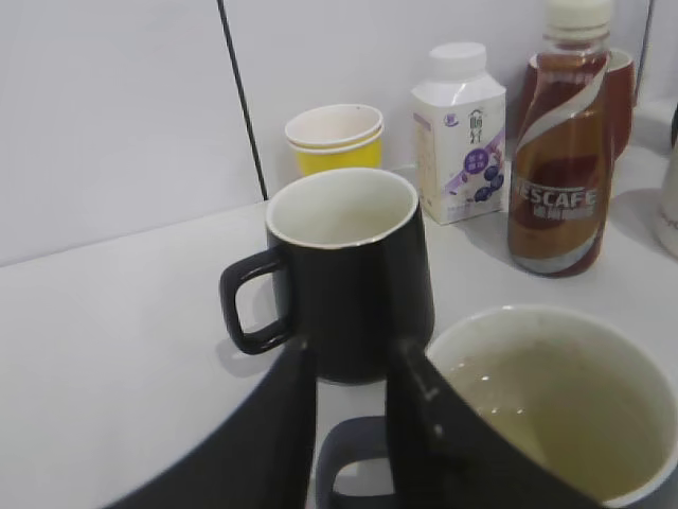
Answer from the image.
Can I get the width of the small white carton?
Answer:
around 2.5 inches
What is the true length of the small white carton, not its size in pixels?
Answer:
around 5.1 inches
